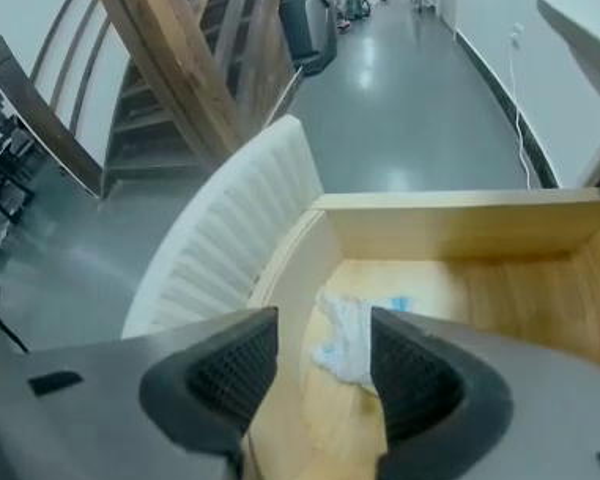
Tell me how far into the scene the open desk drawer at (451, 219) sits, measured from the camera. Give it in millimeters. Just the number.

168

What's the depth to the spot at pixel (405, 280) (millimeters)? Just the number.

236

Which of the spot at pixel (399, 397) and the spot at pixel (114, 211) is at the front, depth-wise?

spot at pixel (399, 397)

